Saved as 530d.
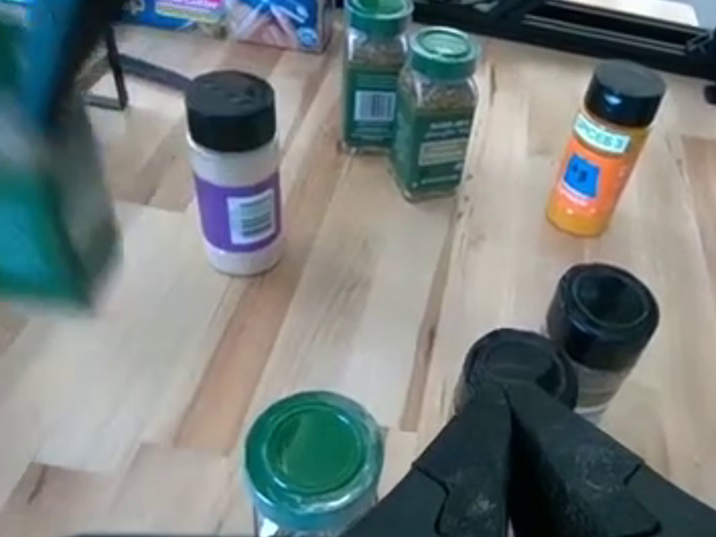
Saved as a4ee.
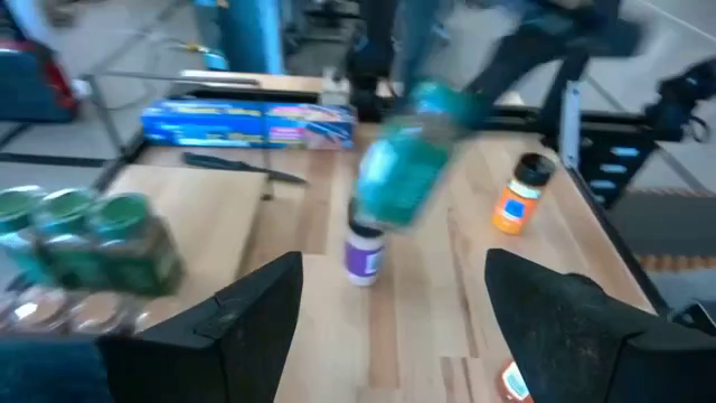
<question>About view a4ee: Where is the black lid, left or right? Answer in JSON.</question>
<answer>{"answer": "right"}</answer>
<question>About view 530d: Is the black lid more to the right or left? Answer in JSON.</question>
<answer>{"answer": "left"}</answer>
